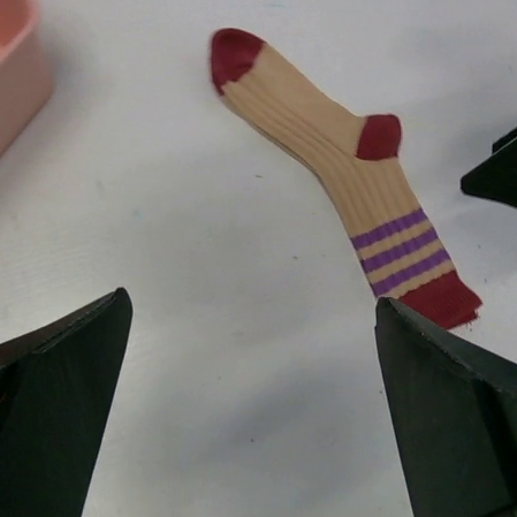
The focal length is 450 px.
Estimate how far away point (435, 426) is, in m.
0.096
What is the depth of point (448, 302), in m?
0.371
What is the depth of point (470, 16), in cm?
49.1
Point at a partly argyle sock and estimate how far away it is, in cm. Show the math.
Pixel: (349, 150)
Endpoints: (252, 35), (473, 318)
Apparent span = √((473 − 252)² + (318 − 35)²) = 359 px
Actual span ≈ 30.8 cm
Depth = focal length × actual span ÷ apparent span = 450 × 30.8 ÷ 359 = 38.6 cm
